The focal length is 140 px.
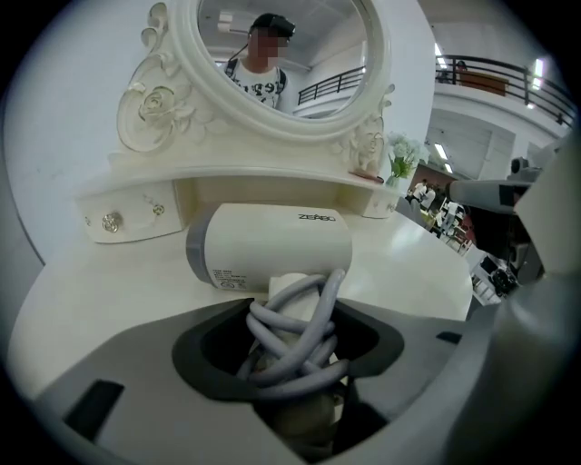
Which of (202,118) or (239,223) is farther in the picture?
(202,118)

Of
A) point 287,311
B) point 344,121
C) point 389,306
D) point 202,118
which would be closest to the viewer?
point 287,311

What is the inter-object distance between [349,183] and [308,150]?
4.90 inches

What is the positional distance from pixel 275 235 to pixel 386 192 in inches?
13.27

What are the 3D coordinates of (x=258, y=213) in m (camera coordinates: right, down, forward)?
(-0.023, -0.013, 0.096)

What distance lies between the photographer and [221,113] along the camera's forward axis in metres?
0.18

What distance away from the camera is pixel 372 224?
31.4 cm

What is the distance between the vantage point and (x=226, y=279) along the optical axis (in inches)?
3.74

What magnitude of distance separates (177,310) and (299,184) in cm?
31.0

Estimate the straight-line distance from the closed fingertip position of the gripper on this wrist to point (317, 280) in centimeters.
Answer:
3.5

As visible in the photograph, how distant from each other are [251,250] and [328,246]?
5.3cm

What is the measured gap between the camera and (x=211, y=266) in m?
0.09

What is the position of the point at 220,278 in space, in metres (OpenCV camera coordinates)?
(-0.053, 0.035, 0.094)

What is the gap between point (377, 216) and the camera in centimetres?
34.7

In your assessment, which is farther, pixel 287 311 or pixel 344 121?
pixel 344 121

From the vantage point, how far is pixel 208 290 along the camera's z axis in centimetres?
11.9

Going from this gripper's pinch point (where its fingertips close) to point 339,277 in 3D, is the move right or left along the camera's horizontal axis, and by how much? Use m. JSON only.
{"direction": "right", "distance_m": 0.023}

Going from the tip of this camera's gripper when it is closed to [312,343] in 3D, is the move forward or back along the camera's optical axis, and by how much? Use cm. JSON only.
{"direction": "back", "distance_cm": 5.1}

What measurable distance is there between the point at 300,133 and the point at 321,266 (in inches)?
10.94

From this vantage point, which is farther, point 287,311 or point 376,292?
point 376,292

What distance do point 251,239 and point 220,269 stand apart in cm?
3.3

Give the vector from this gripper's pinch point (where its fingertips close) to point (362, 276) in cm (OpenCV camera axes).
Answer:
(9.0, 0.7, 5.9)

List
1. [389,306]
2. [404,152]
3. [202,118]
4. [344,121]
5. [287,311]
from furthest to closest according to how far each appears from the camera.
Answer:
[404,152], [344,121], [202,118], [389,306], [287,311]

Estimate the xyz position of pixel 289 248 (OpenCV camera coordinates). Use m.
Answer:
(-0.001, 0.011, 0.092)

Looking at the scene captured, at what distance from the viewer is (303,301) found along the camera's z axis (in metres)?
0.08

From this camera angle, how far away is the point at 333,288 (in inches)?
3.05

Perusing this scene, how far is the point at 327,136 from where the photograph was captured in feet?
0.90
